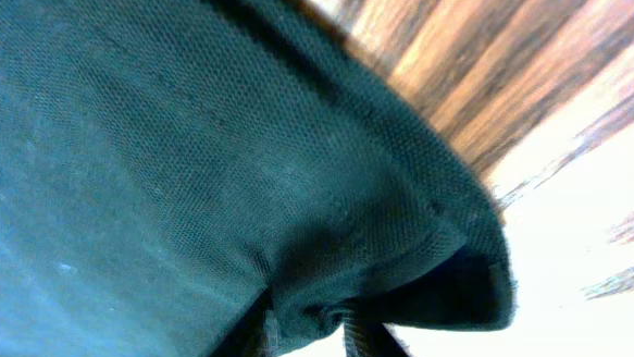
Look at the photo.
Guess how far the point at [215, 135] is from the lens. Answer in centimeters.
7.0
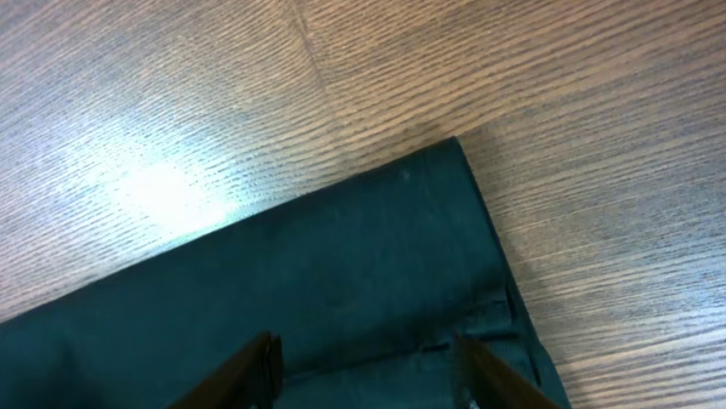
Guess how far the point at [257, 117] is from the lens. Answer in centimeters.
19.7
